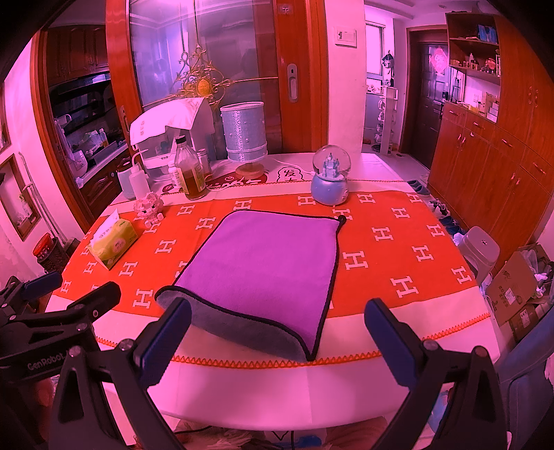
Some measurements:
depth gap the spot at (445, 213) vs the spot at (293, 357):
125.8 centimeters
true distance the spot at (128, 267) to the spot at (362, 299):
52.8 centimeters
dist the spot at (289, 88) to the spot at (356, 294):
76.3 centimeters
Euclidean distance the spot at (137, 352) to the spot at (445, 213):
220.5 centimeters
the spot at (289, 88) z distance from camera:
67.5 centimeters
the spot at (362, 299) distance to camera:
34.2 centimeters
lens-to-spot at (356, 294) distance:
35.1 centimeters
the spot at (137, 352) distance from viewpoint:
6.4 centimeters
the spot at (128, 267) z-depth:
42.7 centimeters
